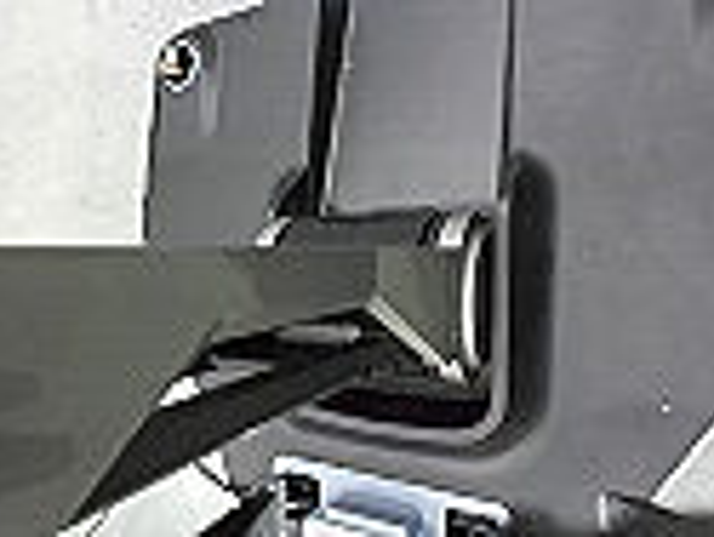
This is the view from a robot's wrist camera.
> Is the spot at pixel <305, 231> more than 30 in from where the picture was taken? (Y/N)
N
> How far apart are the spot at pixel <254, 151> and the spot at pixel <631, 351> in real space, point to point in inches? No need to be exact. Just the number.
16
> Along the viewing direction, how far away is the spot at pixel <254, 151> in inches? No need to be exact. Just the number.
22
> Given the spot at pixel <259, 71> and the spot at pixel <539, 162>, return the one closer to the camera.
spot at pixel <539, 162>
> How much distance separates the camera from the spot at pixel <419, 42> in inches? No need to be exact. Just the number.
20
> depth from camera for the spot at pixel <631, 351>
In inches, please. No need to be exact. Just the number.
14
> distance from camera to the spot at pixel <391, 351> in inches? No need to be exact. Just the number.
12
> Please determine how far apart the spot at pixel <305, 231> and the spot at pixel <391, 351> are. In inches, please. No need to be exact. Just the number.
6
